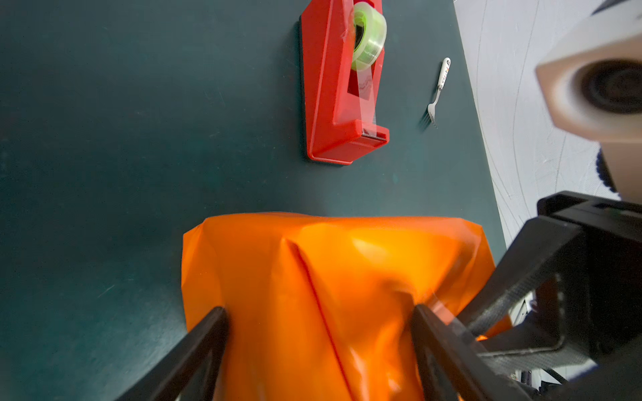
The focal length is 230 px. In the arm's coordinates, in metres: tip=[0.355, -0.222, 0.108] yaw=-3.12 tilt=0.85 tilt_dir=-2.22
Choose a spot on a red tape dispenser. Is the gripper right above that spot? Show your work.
Red tape dispenser: at (342, 25)
Where the gripper would land: (315, 324)
Error right in the picture ≈ 0.058 m
Error up in the picture ≈ 0.200 m
Picture right, in the arm's axes = (cos(yaw), sin(yaw)) = (cos(-3.12), sin(-3.12)) = (-1.000, -0.022)
Picture up, in the arm's axes = (-sin(yaw), cos(yaw)) = (0.022, -1.000)
Move = error right · picture right + error up · picture up = 0.058 · (-1.000, -0.022) + 0.200 · (0.022, -1.000) = (-0.054, -0.201) m
Goal = tip + move = (0.355, -0.222) + (-0.054, -0.201) = (0.301, -0.423) m
Length of the move = √((-0.054)² + (-0.201)²) = 0.208 m
Lined up (within 0.02 m)? 0.208 ≥ 0.02, so no
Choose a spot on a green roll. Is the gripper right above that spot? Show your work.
Green roll: at (371, 27)
Where the gripper would land: (315, 324)
Error right in the picture ≈ 0.076 m
Error up in the picture ≈ 0.195 m
Picture right, in the arm's axes = (cos(yaw), sin(yaw)) = (cos(-3.12), sin(-3.12)) = (-1.000, -0.022)
Picture up, in the arm's axes = (-sin(yaw), cos(yaw)) = (0.022, -1.000)
Move = error right · picture right + error up · picture up = 0.076 · (-1.000, -0.022) + 0.195 · (0.022, -1.000) = (-0.072, -0.197) m
Goal = tip + move = (0.355, -0.222) + (-0.072, -0.197) = (0.283, -0.419) m
Length of the move = √((-0.072)² + (-0.197)²) = 0.210 m
Lined up (within 0.02 m)? 0.210 ≥ 0.02, so no
